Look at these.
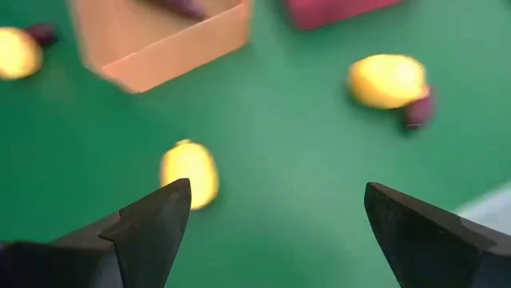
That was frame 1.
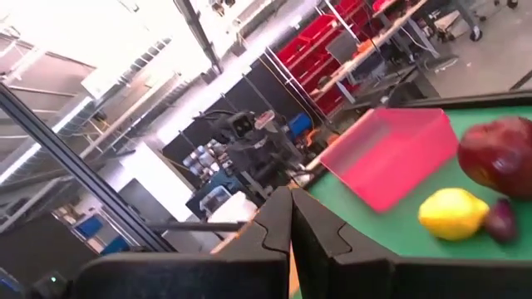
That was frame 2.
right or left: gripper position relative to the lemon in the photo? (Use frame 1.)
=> Left.
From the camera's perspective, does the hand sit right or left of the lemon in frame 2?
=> Left.
